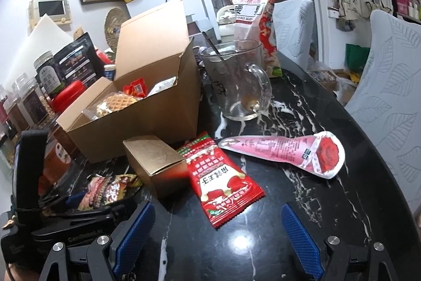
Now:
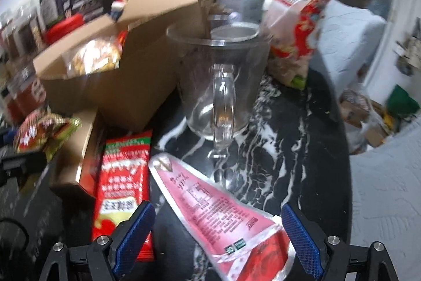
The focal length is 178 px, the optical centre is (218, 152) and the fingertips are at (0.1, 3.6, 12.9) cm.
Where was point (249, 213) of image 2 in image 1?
[299, 138]
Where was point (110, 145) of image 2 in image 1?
[180, 150]
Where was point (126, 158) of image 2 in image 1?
[200, 150]
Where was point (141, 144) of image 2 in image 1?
[205, 139]
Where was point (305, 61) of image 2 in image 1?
[275, 56]
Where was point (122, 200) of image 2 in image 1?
[217, 170]
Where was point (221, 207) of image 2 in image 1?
[283, 141]
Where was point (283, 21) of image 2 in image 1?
[250, 35]
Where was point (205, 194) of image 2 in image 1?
[270, 140]
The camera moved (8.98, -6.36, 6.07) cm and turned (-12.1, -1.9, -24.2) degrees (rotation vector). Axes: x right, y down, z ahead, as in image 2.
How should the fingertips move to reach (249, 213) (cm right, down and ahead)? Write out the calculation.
Match in image 1: (299, 138)
Lens distortion: small
Without the rotation = (299, 138) rotated by (12.1, 1.9, 24.2) degrees = (314, 137)
Disparity in y = 137 - 213 = -76 px
Pixels from centre = 137 - 152 = -15 px
Depth = (focal length * move down - pixels from centre * move ahead) / disparity = (178 * (-6.36) - (-15) * 6.07) / (-76) = (-1132.08 - (-91.05)) / (-76) = -1041.03 / (-76) = 13.7 cm
Right of the camera: about 2.5 cm
Down from the camera: about 4.9 cm
From the fingertips = (right, down, depth) - fingertips = (2.5, 4.9, 13.7) - (0.1, 3.6, 12.9) = (2.4, 1.3, 0.8) cm
Between the fingers? maybe
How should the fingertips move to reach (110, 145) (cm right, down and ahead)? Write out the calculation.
Match in image 1: (180, 150)
Lens distortion: too large to triangulate
Depth by eye: about 17.2 cm
Right of the camera: about -12.0 cm
Down from the camera: about -0.7 cm
From the fingertips = (right, down, depth) - fingertips = (-12.0, -0.7, 17.2) - (0.1, 3.6, 12.9) = (-12.1, -4.3, 4.3) cm
Between the fingers? no
